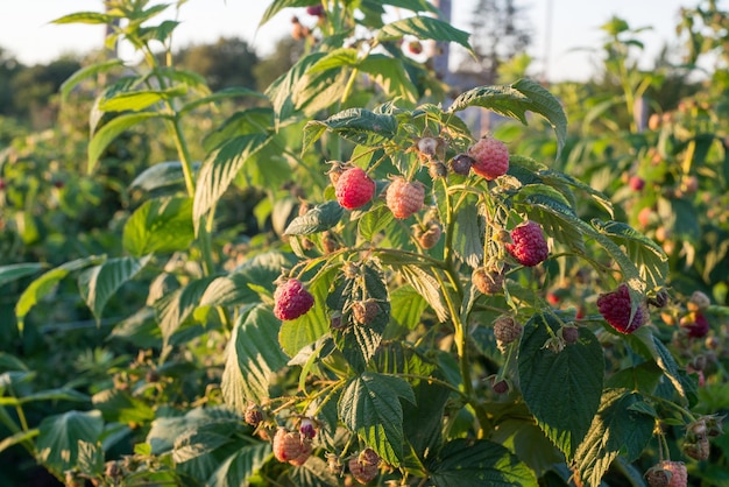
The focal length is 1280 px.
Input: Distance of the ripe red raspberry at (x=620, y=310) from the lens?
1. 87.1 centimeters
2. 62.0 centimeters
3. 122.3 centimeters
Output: 2
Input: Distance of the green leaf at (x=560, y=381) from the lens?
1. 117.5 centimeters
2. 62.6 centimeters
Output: 2
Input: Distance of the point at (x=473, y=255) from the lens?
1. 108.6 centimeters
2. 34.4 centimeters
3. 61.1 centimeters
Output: 3
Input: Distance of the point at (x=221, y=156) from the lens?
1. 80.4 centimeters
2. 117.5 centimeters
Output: 1
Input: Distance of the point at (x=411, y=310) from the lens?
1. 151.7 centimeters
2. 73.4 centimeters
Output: 2
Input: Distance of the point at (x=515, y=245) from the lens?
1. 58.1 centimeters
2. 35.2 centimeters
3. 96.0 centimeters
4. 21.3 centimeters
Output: 1
